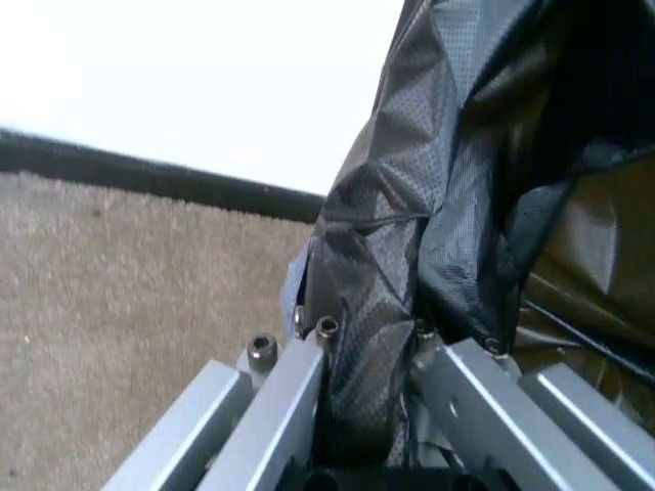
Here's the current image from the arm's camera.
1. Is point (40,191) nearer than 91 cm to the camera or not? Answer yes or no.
Yes
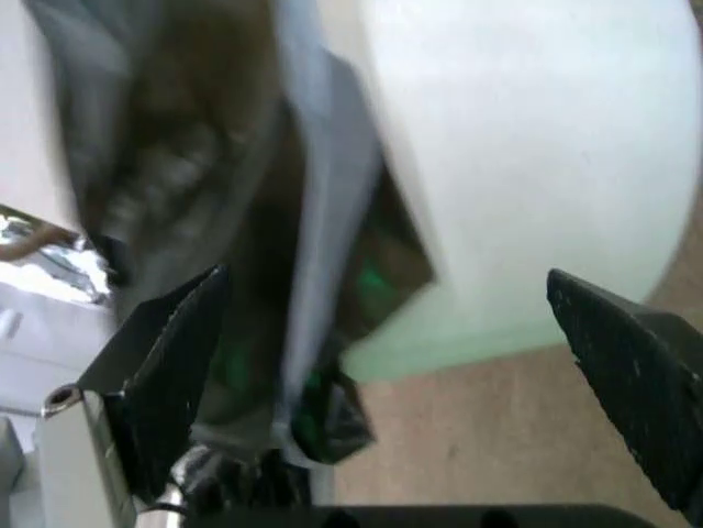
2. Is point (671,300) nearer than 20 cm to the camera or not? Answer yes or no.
No
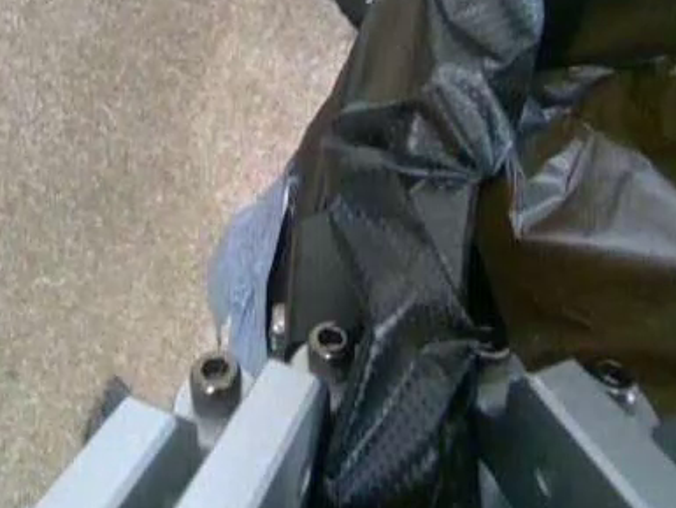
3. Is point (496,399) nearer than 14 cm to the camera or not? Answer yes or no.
Yes
